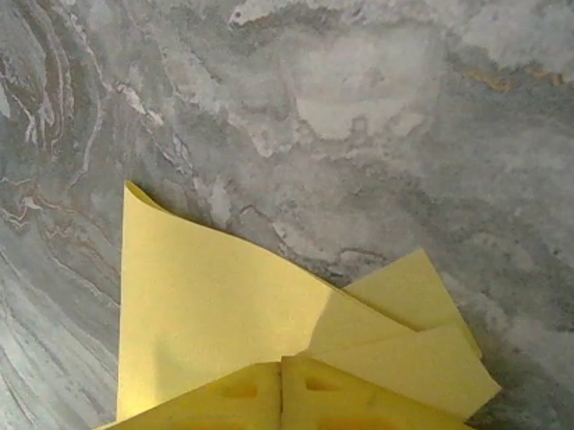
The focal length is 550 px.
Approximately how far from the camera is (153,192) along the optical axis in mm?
115

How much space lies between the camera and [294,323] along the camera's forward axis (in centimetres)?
9.2

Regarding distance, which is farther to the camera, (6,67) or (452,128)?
(6,67)

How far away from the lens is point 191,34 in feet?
0.317

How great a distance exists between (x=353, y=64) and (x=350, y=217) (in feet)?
0.074

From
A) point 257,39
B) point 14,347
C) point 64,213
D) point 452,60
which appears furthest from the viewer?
point 14,347

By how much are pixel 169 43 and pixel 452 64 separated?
5.7 centimetres

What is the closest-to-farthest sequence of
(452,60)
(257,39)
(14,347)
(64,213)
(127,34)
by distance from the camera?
(452,60), (257,39), (127,34), (64,213), (14,347)

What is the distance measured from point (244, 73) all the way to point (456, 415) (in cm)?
6.0

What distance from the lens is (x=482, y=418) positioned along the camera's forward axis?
7.4cm

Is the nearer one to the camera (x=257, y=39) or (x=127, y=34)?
(x=257, y=39)

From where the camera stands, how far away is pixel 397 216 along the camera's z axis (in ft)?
0.250

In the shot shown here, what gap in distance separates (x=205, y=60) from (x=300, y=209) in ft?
0.106

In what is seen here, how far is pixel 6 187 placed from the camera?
169 millimetres

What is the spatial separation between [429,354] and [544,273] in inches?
0.76

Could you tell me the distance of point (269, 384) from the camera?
82 millimetres

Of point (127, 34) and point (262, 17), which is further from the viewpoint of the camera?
point (127, 34)

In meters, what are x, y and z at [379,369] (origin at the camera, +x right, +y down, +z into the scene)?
(0.013, 0.022, 0.081)

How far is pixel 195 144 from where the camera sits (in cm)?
10.2

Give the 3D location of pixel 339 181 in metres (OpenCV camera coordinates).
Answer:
(0.008, -0.005, 0.082)

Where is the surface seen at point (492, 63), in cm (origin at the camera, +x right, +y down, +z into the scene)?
(2.4, -1.8, 6.3)

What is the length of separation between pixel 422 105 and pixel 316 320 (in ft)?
0.127

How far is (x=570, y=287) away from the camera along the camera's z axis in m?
0.063
